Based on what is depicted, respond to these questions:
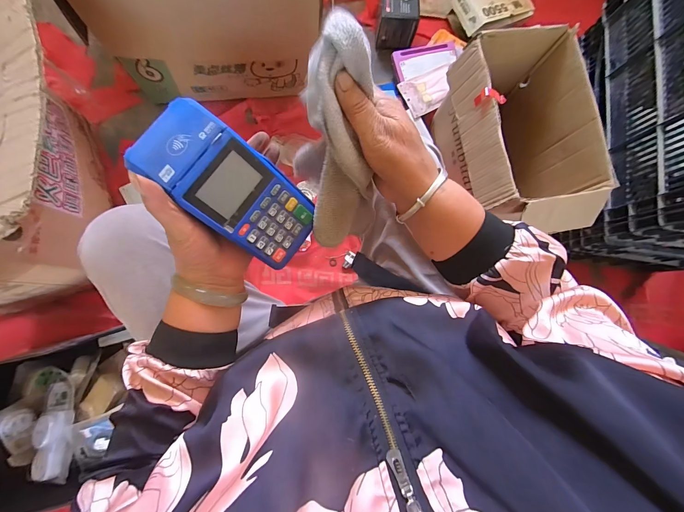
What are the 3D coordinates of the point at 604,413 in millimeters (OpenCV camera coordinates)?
(128, 77, 146)

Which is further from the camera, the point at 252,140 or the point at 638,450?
the point at 252,140

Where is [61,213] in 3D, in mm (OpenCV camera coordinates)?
(-546, -83, 584)

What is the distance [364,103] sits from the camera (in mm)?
238

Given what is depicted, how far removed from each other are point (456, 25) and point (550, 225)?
0.801m

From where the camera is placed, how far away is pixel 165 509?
19.0cm

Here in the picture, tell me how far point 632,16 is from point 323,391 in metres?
1.049

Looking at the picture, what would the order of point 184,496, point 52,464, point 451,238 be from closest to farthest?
1. point 184,496
2. point 451,238
3. point 52,464

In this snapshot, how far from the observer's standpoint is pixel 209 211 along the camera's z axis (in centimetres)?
25.7

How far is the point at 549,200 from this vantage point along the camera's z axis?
1.902 feet

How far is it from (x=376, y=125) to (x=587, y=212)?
0.625 meters

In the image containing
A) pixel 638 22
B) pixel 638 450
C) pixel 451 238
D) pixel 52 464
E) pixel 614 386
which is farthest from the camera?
pixel 638 22

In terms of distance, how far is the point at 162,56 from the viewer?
27.49 inches

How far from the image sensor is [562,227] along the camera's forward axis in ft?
2.136

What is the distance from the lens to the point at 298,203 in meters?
0.295

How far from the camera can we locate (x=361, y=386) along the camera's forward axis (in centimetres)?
22.0

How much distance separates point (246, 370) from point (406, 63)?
97.2cm

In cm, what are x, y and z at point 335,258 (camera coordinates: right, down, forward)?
(-1.8, 0.9, 85.1)

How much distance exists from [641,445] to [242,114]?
0.986 meters

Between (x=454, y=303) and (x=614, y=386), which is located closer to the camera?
(x=614, y=386)

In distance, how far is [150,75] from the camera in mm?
751

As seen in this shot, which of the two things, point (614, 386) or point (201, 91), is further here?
point (201, 91)

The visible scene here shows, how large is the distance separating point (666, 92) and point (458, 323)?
2.488 feet
